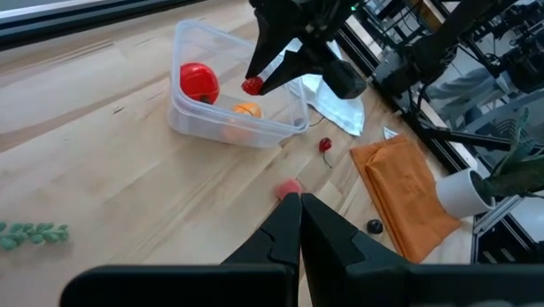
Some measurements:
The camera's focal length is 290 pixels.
**Is the spot at pixel x=33, y=74 located more distant from the camera compared to the spot at pixel x=18, y=296?
(A) Yes
(B) No**
A

**Tell me the distance between the camera and the spot at pixel x=138, y=180.
(A) 85.5 centimeters
(B) 51.5 centimeters
(C) 31.1 centimeters
(D) 141.8 centimeters**
C

**Tell me the distance between the spot at pixel x=226, y=155 and the spot at pixel x=351, y=87.
(A) 4.2 centimeters
(B) 8.7 centimeters
(C) 18.0 centimeters
(D) 37.1 centimeters**
C

**Tell me which of the spot at pixel x=351, y=87 and the spot at pixel x=197, y=14 sits nearer to the lens.
(A) the spot at pixel x=351, y=87
(B) the spot at pixel x=197, y=14**
A

**How far is the spot at pixel x=18, y=296 from the spot at pixel x=340, y=211?
(A) 38.1 centimeters
(B) 17.7 centimeters
(C) 82.1 centimeters
(D) 8.2 centimeters**
A

**Say the depth of the spot at pixel x=226, y=155.
(A) 38.3 centimeters
(B) 19.4 centimeters
(C) 9.9 centimeters**
A

